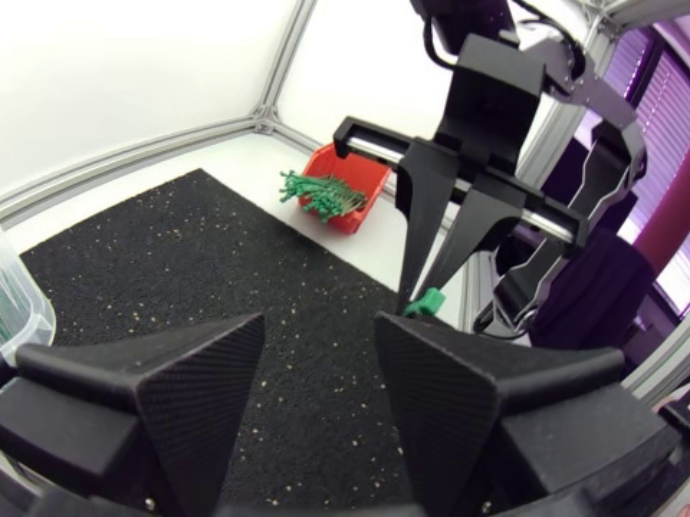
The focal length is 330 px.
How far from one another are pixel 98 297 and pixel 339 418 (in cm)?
32.0

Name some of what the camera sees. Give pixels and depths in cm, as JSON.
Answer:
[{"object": "red box", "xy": [354, 165], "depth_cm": 76.3}]

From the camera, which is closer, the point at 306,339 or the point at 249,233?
the point at 306,339

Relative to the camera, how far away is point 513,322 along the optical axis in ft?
1.501

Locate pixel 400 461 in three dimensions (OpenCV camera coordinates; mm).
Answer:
(69, 239, 326)

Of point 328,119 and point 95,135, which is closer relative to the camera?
point 95,135

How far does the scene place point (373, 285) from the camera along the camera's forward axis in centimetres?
55.1

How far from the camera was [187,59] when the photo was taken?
0.515 metres

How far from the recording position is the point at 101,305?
302 millimetres

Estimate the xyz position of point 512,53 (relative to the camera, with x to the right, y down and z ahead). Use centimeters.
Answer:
(7.9, -9.1, 11.3)

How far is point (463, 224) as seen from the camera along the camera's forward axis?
0.488 ft

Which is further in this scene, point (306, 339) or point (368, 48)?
point (368, 48)

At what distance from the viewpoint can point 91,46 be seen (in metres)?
0.301

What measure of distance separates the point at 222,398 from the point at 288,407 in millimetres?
302

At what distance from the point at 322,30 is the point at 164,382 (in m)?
0.934

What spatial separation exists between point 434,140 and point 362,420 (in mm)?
320

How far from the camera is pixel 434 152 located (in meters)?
0.162

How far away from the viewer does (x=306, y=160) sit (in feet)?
2.833
